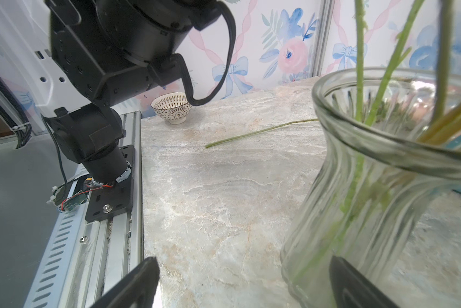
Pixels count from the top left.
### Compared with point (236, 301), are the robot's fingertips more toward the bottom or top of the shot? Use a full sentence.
The robot's fingertips are nearer the top of the shot than point (236, 301).

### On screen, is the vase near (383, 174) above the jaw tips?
Yes.

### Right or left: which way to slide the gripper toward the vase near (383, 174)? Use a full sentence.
With the gripper as reference, the vase near (383, 174) sits to the right.

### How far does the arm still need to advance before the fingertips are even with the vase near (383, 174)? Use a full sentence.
The vase near (383, 174) lies ahead of the gripper tips, along the gripper axis, by 12 millimeters.

